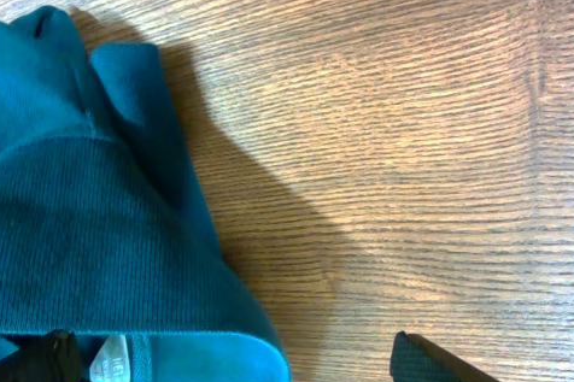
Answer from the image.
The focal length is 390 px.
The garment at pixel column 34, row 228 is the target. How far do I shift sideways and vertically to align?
6.8 cm left and 1.0 cm up, then it's aligned.

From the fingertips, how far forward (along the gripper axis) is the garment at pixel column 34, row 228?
Looks like 4.4 cm.

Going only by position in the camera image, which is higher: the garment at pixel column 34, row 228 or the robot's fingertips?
In the camera image, the garment at pixel column 34, row 228 appears higher than the robot's fingertips.

